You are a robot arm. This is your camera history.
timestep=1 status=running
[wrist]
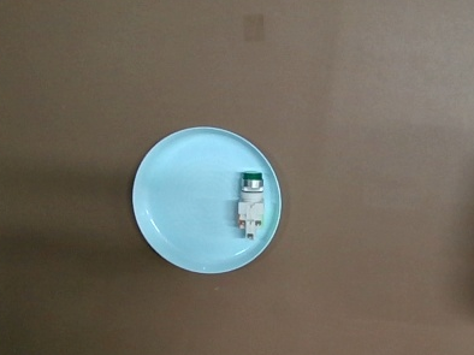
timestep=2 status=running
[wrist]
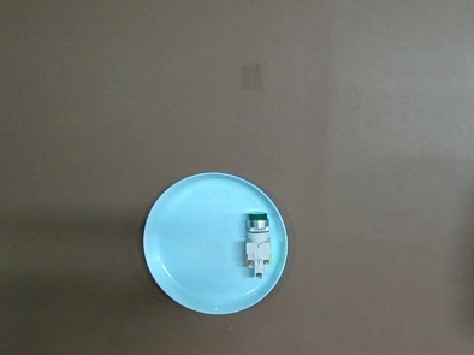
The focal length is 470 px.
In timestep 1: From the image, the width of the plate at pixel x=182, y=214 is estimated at 7.4 inches.
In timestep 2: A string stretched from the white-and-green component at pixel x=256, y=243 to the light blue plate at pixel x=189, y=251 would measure 3.8 inches.
